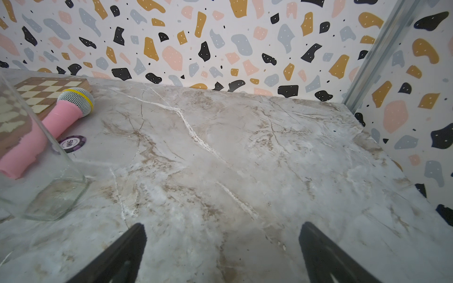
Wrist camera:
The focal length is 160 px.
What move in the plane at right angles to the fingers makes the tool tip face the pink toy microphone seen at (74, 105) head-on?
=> 26.9 centimeters to the left / 1.4 centimeters up
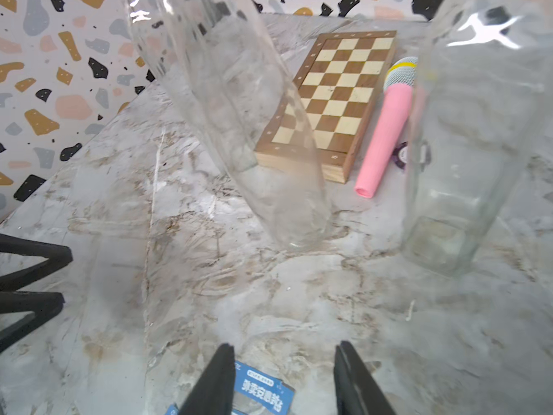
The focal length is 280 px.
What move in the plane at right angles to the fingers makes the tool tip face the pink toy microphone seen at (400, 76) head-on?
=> 13.1 centimeters to the right / 6.0 centimeters up
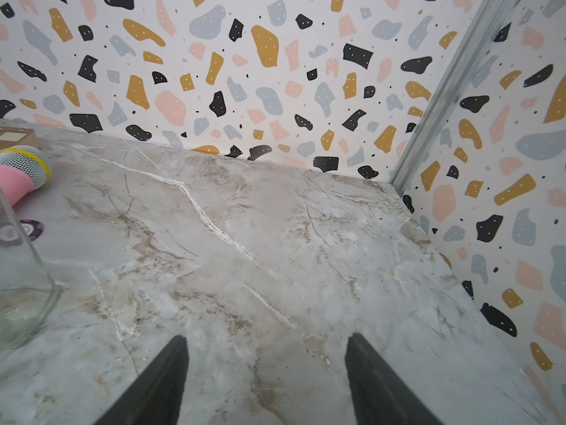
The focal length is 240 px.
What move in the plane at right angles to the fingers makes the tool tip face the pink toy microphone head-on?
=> 29.4 centimeters to the left / 0.1 centimeters up
